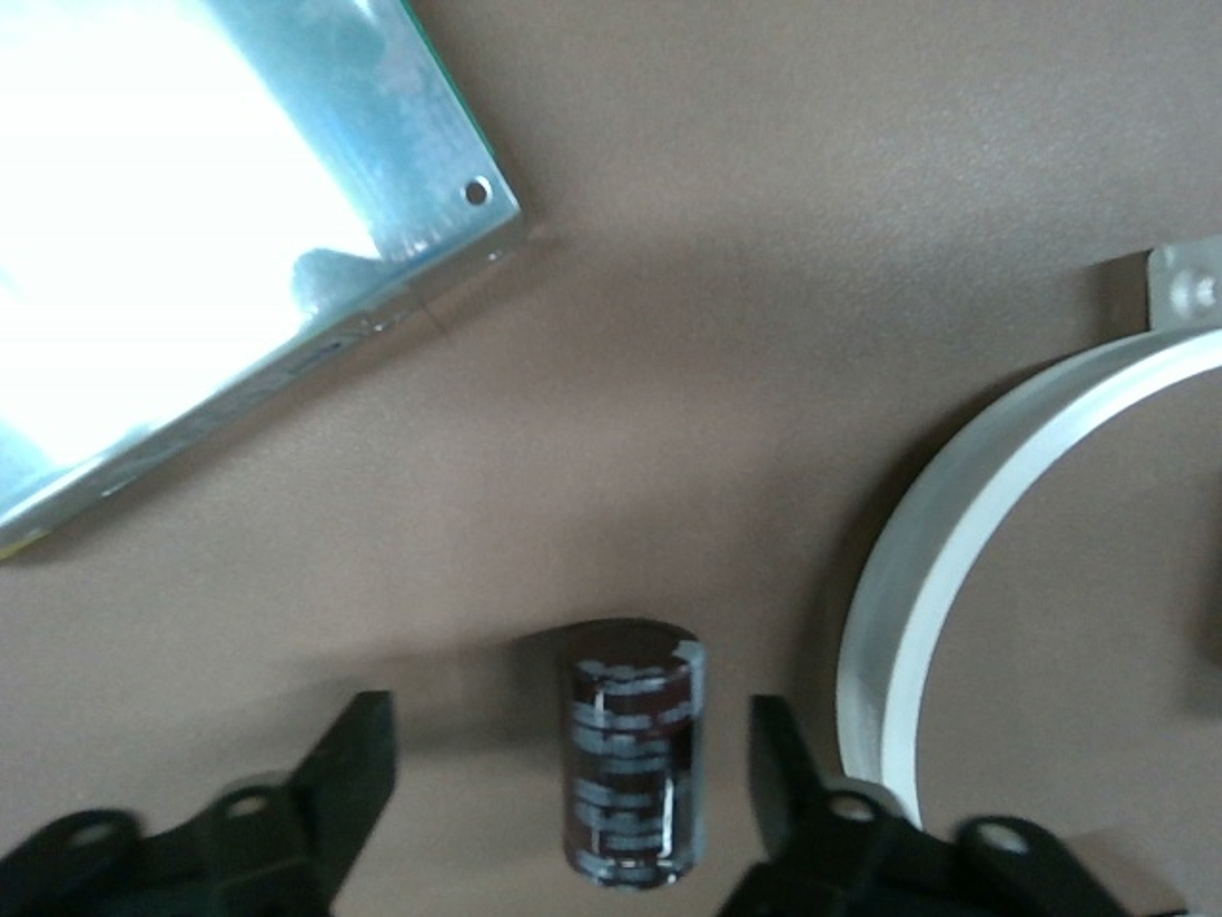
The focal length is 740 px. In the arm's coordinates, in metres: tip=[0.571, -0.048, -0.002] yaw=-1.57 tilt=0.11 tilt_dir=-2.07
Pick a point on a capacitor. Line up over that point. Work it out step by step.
Capacitor: pixel (631, 669)
Going straight down, the gripper lands at: (570, 746)
Gap right in the image ~ 0.011 m
Gap up in the image ~ 0.028 m
Image right, in the arm's axes = (cos(yaw), sin(yaw)) = (cos(-1.57), sin(-1.57)) = (0.001, -1.000)
Image up, in the arm's axes = (-sin(yaw), cos(yaw)) = (1.000, 0.001)
Move = gap right * image right + gap up * image up = 0.011 * (0.001, -1.000) + 0.028 * (1.000, 0.001) = (0.028, -0.011) m
Target = tip + move = (0.571, -0.048) + (0.028, -0.011) = (0.599, -0.059) m
Length of the move = sqrt(0.028**2 + (-0.011)**2) = 0.030 m
Lined up before moving (within 0.02 m)? 0.030 >= 0.02, so no
